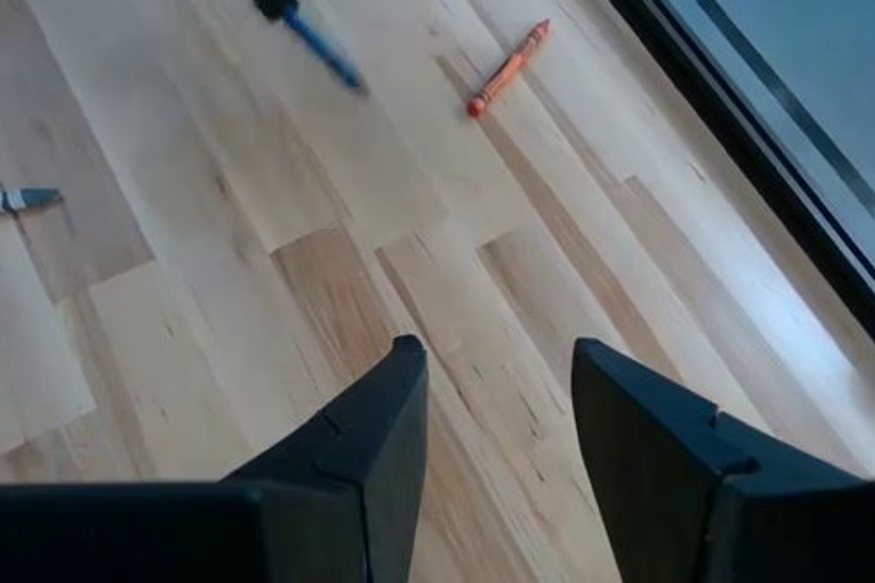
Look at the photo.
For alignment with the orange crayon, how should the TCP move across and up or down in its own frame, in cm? Move 2.2 cm right and 4.5 cm up.
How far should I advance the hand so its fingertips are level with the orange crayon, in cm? Around 25.8 cm to go.
